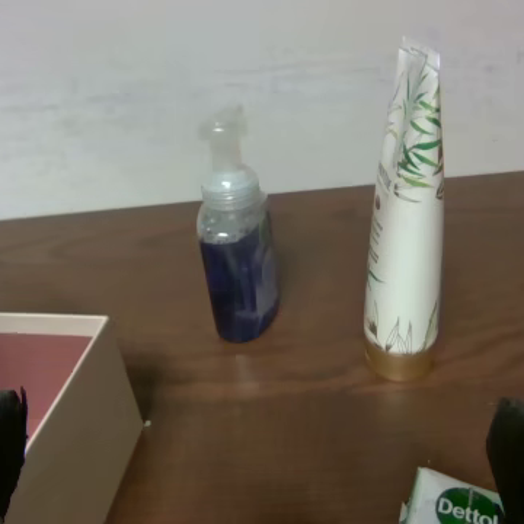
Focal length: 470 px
(1) How far forward until the jaws are level with the small green-and-white Dettol packet? No need to be exact.
Solution: Ignoring sideways offset, the small green-and-white Dettol packet is ahead of the fingertips along the gripper's axis by 8 cm.
(2) Estimate the left/right move needed to align the gripper with the small green-and-white Dettol packet. No need to be exact.
Solution: With respect to the gripper tips, the lateral displacement of the small green-and-white Dettol packet is 9 cm to the right.
(3) Say how far the tool tip is from the bottle located at (235, 227). No need to be exact.
Solution: The separation between the fingertips and the bottle located at (235, 227) measures 24 cm.
(4) My hand camera: how far up or down to the small green-and-white Dettol packet from my aim? No need to be exact.
Solution: The up/down offset of the small green-and-white Dettol packet from the tool axis, in the gripper's own frame, is 12 cm down.
